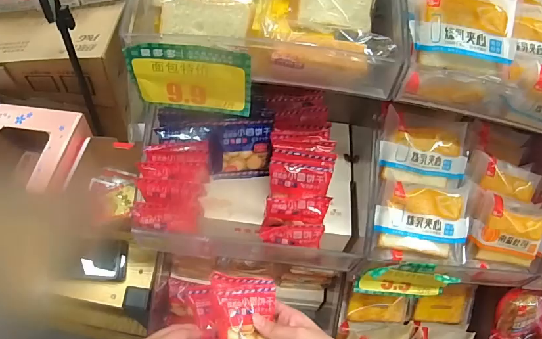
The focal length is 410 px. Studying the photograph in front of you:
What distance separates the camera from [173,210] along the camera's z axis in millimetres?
480

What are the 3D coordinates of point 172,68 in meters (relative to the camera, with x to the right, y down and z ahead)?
(-0.106, -0.113, 0.429)

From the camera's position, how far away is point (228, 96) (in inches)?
18.00

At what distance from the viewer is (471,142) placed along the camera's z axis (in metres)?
0.542

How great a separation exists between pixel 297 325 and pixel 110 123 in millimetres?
522

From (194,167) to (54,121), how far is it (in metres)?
0.304

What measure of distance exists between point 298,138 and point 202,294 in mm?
236

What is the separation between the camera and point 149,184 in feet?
1.577

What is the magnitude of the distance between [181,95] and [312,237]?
0.229 meters

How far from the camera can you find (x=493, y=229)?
1.634 ft

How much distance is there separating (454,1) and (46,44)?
636 mm

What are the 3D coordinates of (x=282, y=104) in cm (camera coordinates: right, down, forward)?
(1.7, -9.0, 56.0)

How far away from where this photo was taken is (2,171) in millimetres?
700

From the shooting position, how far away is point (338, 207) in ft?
1.865

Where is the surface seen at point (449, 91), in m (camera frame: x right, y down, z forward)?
(0.206, -0.090, 0.426)

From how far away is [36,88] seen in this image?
655 mm

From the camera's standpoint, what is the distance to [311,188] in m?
0.519

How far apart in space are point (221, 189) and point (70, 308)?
0.627 m
